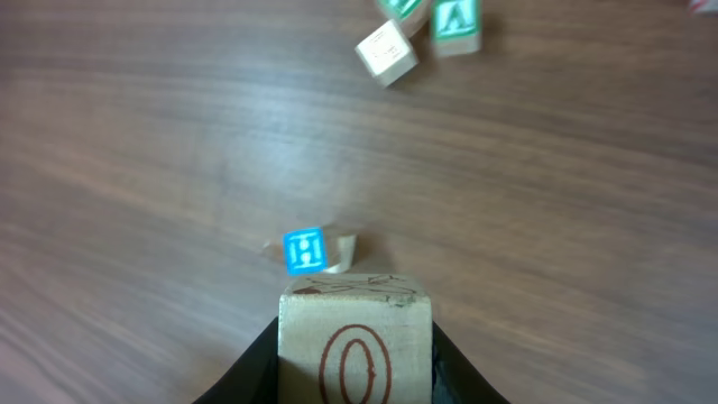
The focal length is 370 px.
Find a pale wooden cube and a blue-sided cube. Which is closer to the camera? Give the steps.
Pale wooden cube: at (355, 318), depth ≈ 7.5 cm
Blue-sided cube: at (305, 250), depth ≈ 25.3 cm
Compare the depths: 7.5 < 25.3
Closer: pale wooden cube
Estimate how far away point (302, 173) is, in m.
0.32
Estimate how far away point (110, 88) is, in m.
0.40
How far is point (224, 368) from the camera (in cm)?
34.9
